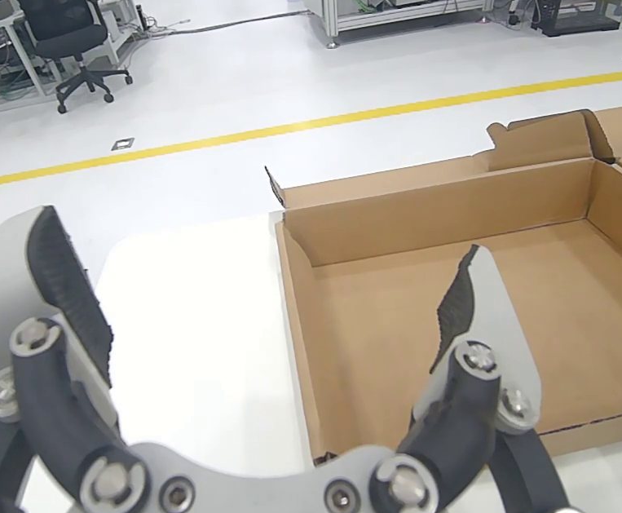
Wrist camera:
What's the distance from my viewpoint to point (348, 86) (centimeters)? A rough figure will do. 233 cm.
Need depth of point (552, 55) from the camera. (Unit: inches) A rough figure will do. 93 in.
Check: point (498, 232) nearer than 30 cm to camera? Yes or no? No.
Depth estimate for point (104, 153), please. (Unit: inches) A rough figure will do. 83 in.
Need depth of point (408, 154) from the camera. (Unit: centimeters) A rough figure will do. 180 cm.
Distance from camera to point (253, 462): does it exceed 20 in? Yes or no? No.
